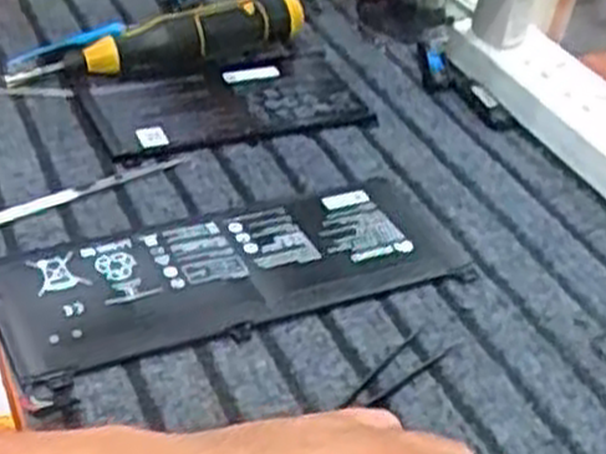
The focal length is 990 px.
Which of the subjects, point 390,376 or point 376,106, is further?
point 376,106

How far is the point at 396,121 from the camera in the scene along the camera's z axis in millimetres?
685

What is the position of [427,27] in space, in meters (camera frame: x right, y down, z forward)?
(0.096, -0.156, 0.792)

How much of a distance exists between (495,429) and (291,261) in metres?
0.137

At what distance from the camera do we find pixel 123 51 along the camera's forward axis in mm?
666

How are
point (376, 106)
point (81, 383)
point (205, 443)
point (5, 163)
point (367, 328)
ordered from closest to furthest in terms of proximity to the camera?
point (205, 443), point (81, 383), point (367, 328), point (5, 163), point (376, 106)

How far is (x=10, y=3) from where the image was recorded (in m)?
0.743

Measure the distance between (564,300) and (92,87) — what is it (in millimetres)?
322

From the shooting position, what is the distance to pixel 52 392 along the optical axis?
449 mm

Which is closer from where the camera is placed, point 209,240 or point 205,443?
point 205,443

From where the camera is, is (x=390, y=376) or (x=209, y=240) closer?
(x=390, y=376)

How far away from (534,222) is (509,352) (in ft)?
0.395

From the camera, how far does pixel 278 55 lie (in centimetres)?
72.3

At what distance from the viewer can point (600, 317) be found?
0.551 m

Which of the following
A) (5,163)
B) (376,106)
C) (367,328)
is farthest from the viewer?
(376,106)

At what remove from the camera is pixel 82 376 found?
18.04 inches

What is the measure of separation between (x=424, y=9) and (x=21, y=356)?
46.6cm

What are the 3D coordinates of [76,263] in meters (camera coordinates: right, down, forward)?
(-0.118, 0.019, 0.512)

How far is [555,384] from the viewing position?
1.671 ft

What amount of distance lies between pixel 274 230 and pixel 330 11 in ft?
1.028

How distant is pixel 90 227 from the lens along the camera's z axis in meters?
0.544

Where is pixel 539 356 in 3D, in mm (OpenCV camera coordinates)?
(117, 65, 523)

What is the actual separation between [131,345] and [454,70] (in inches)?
14.30
